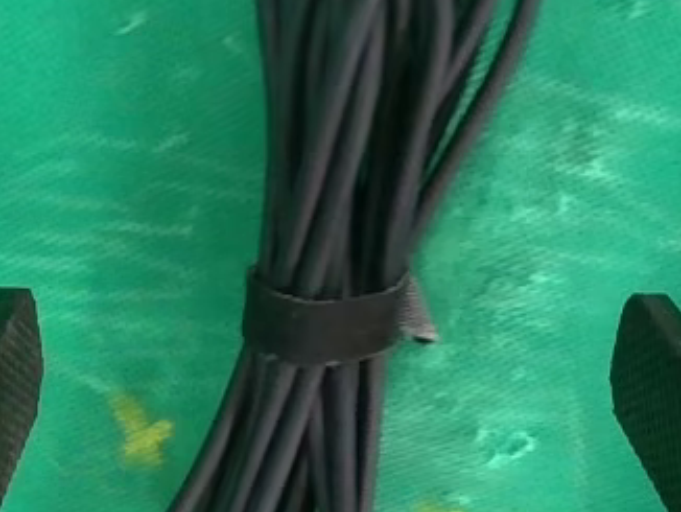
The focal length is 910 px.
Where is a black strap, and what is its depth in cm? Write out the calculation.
Pixel: (303, 331)
Endpoints: (243, 317), (406, 322)
Size in pixels = √((406 - 243)² + (322 - 317)²) = 163 px
Real size ≈ 2.8 cm
Depth = focal length · real size / size in pixels = 910 · 2.8 / 163 = 15.6 cm
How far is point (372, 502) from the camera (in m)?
0.169
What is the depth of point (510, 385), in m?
0.178
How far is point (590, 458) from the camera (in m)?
0.182
